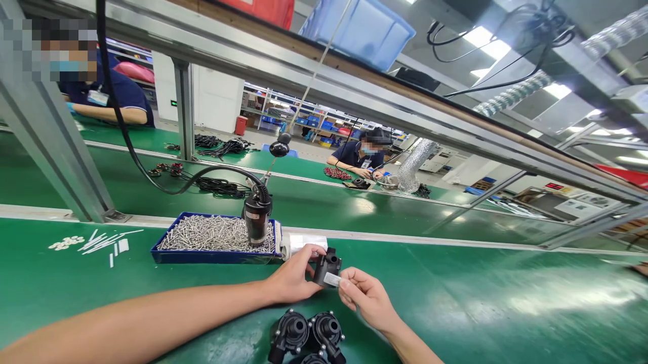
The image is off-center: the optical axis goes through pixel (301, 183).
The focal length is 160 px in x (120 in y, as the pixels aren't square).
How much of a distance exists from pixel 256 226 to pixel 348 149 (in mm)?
1317

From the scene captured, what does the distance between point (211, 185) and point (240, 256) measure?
1.276 feet

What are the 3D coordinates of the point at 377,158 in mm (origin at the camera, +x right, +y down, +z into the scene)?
(726, -318, 1508)

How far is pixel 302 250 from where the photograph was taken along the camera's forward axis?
322 mm

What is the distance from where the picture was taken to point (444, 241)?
0.708m

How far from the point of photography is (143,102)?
34.48 inches

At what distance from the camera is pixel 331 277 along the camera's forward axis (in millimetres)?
288

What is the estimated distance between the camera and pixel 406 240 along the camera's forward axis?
2.047ft

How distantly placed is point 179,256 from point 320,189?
63.3 centimetres

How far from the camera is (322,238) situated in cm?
41.0

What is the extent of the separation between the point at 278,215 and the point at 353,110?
2.024 feet

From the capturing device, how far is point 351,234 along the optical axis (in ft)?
1.789

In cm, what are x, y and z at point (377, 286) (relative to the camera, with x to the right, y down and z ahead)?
(13.9, 24.6, 28.6)

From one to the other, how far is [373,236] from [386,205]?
432mm

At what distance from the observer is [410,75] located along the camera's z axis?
41.0 centimetres

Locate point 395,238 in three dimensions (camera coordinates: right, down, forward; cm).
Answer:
(36.9, 28.0, 61.4)

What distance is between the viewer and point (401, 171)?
85.3 centimetres
